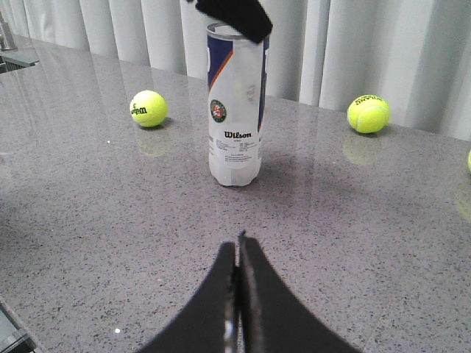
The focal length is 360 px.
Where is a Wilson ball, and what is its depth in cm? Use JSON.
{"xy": [148, 107], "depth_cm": 65.5}
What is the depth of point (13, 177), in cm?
55.0
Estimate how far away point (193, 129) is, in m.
0.68
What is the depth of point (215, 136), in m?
0.47
